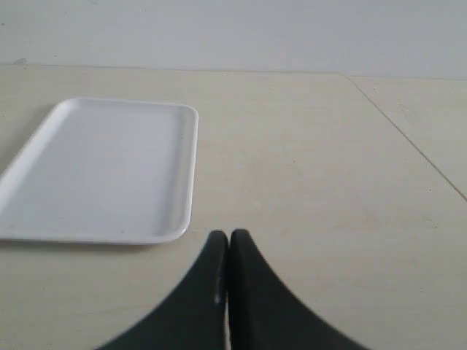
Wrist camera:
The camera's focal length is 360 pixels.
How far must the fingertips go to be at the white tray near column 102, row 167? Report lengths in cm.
My estimate: 33.4 cm.
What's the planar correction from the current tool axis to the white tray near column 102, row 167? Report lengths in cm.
Move 14.6 cm to the left and 8.3 cm down.
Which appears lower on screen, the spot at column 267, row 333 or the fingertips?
In the image, the spot at column 267, row 333 appears lower than the fingertips.
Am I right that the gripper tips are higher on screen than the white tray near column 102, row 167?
No.
